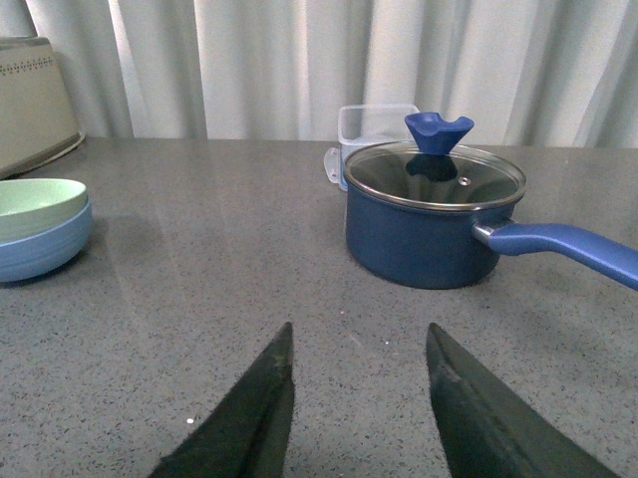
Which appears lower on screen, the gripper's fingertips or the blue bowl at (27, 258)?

the gripper's fingertips

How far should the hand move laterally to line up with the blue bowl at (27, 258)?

left: 268 mm

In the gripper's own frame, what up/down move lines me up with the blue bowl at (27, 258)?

down: 116 mm

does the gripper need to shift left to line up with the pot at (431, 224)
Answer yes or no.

no

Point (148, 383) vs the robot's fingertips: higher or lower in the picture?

lower

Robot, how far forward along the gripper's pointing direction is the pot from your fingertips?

approximately 215 mm

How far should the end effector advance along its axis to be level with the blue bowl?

approximately 219 mm

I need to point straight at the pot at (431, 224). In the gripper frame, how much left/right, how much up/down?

right: 83 mm, then down: 80 mm

